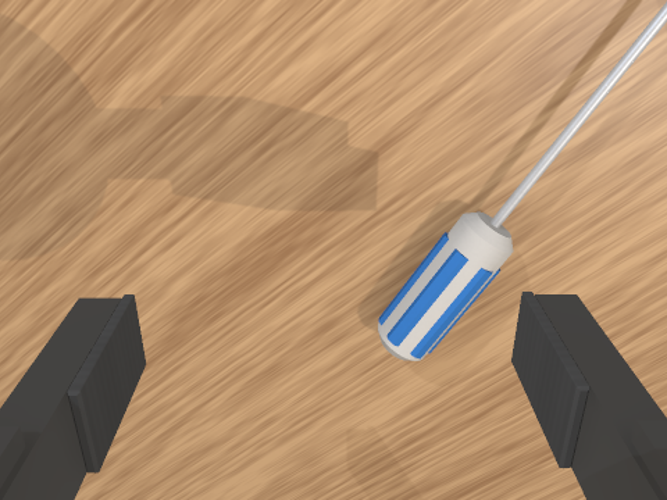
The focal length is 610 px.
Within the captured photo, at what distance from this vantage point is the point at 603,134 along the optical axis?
0.17 metres

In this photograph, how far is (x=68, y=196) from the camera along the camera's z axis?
0.591 feet

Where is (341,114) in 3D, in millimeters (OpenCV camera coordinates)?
(2, -37, 167)

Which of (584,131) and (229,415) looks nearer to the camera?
(584,131)

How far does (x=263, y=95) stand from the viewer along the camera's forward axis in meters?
0.17

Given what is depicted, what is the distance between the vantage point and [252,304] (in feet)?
0.64

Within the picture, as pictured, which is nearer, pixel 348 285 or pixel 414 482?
pixel 348 285

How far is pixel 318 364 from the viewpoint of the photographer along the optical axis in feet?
0.68

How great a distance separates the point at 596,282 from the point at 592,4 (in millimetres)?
83

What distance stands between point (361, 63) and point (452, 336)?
9.3 centimetres

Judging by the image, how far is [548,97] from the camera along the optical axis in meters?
0.16

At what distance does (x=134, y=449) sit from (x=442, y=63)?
0.574 ft

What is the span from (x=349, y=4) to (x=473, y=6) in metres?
0.03

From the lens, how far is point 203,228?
184 millimetres

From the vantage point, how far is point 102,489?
9.35 inches

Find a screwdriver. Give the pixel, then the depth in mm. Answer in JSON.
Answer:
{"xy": [480, 242], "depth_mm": 165}

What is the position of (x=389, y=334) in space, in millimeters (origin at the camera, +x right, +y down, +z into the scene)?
(17, 25, 181)
